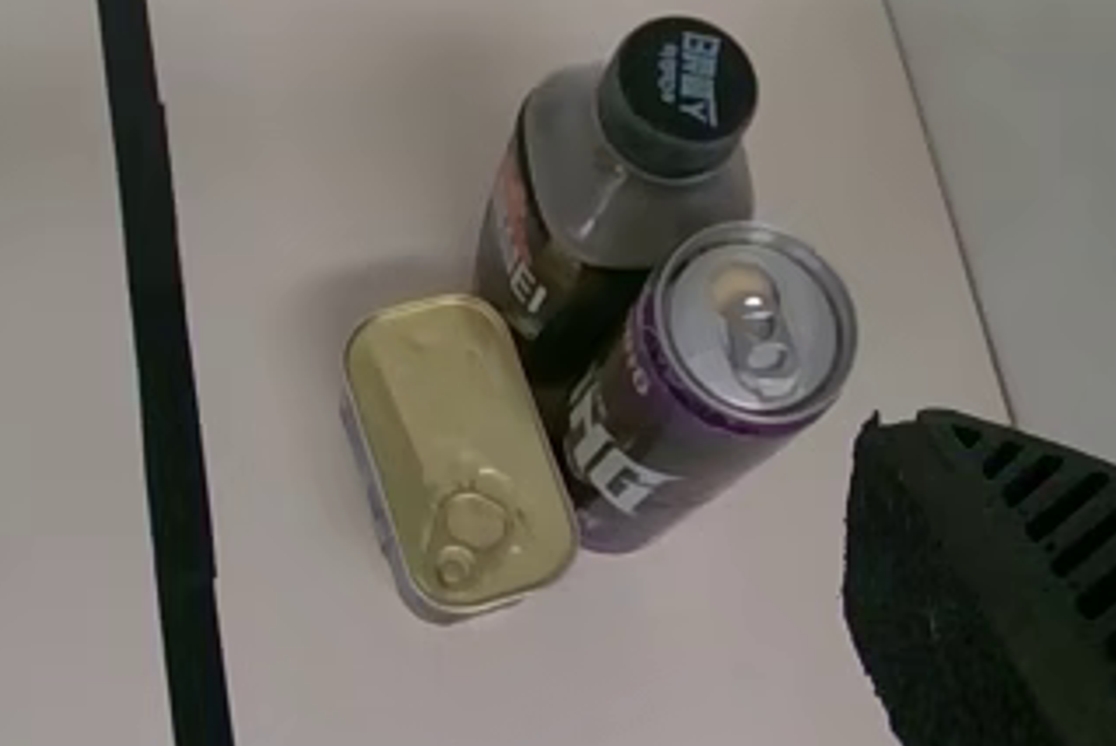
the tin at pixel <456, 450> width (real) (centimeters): 5.8
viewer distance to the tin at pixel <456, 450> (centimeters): 43.5
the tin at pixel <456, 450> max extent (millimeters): 102
